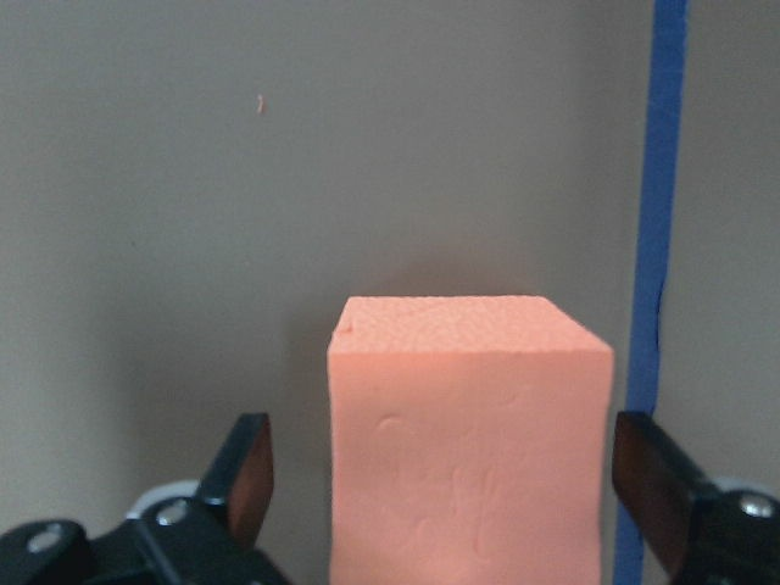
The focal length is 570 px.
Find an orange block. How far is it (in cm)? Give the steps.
Pixel: (469, 401)
Edges: (333, 440), (603, 440)
Span in pixels = 603 − 333 = 270 px
Actual span ≈ 5.7 cm
Distance from the camera = focal length × actual span ÷ span in pixels = 570 × 5.7 ÷ 270 = 12.0 cm
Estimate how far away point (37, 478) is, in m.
0.186
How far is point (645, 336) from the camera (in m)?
0.179
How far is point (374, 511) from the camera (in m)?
0.122
